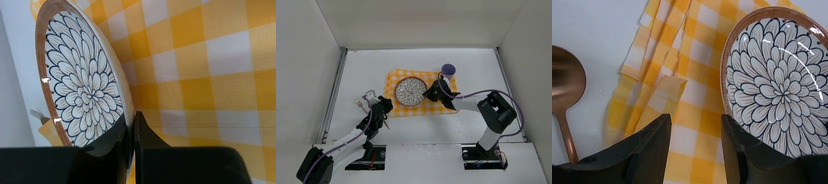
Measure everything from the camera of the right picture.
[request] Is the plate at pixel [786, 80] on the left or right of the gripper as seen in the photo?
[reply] Right.
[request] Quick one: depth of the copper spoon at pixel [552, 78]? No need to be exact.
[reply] 16 centimeters.
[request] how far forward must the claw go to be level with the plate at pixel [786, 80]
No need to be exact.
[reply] 12 centimeters.
